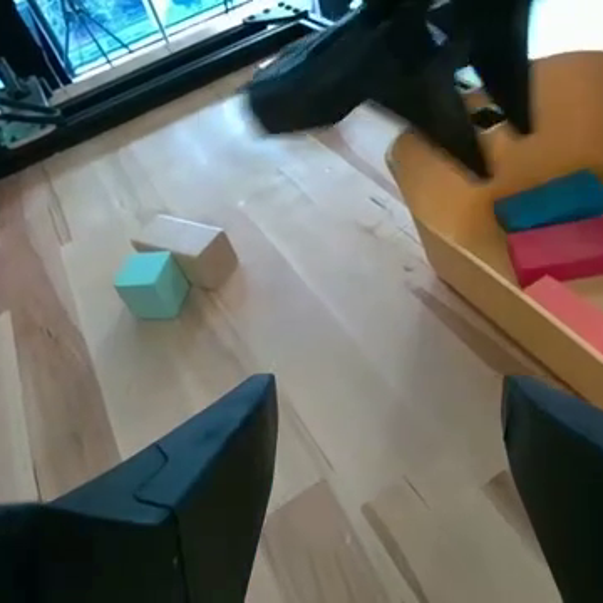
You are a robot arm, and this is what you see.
From the camera's view, which side of the teal cube at (149, 283) should I push, left or right, to slide it away from the blue block at (573, 198)?
right
Suppose the blue block at (573, 198) stays put and the pale block at (196, 243) is blown away from it. Would the pale block at (196, 243) drift to the right in the photo?
no
Looking at a transparency of this image from the side where it reads correctly, is the teal cube at (149, 283) to the right or left?
left
